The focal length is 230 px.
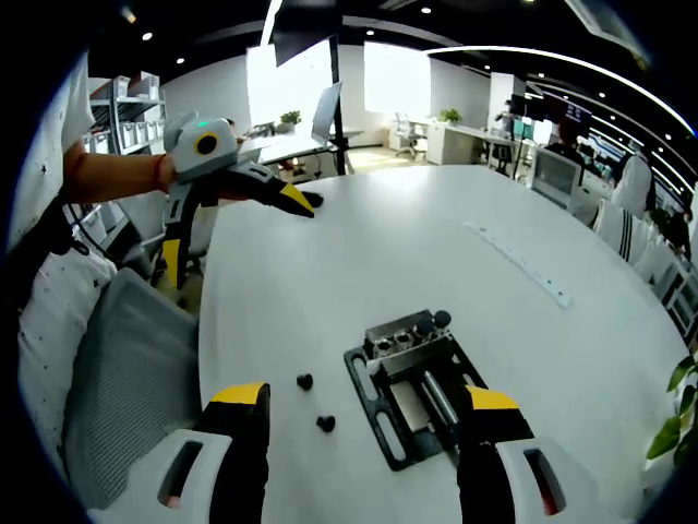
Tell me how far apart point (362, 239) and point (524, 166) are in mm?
4637

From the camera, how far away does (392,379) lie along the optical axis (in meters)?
0.209

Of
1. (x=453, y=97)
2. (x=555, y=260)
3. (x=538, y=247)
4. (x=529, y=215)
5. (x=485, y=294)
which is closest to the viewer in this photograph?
(x=485, y=294)

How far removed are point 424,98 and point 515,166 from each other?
8.331 ft

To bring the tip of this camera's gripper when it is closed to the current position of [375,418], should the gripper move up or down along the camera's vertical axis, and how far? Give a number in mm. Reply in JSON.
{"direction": "down", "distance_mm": 80}

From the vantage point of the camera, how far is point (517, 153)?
2.988 m

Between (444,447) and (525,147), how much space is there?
4876mm

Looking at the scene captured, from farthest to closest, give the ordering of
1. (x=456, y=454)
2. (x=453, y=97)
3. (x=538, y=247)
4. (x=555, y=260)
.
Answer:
(x=453, y=97), (x=538, y=247), (x=555, y=260), (x=456, y=454)

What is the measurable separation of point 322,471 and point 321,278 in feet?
0.917

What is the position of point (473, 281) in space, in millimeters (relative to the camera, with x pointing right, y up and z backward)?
(194, -2, -359)

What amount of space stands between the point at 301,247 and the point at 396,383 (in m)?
0.320

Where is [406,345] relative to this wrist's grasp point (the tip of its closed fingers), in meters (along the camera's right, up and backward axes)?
(0.043, -0.004, -0.096)

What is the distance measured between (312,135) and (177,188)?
883mm

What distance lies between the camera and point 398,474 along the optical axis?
165 mm

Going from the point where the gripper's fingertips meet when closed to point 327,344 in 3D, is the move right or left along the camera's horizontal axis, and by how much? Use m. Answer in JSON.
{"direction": "left", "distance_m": 0.043}

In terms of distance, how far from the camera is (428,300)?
0.332m

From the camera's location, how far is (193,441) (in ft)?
0.222

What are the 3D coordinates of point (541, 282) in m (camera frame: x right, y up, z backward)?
(0.356, -0.004, -0.351)

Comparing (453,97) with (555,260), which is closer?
(555,260)

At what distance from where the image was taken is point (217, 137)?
179 mm

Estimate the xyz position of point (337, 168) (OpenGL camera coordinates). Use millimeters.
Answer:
(-92, 477, -912)

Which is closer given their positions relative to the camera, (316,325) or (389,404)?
(389,404)

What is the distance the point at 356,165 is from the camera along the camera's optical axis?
3494mm

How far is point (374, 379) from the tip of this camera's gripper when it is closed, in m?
0.125

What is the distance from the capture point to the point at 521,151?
3.025 m

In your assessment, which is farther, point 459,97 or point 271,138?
point 459,97

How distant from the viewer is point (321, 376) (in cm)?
25.1
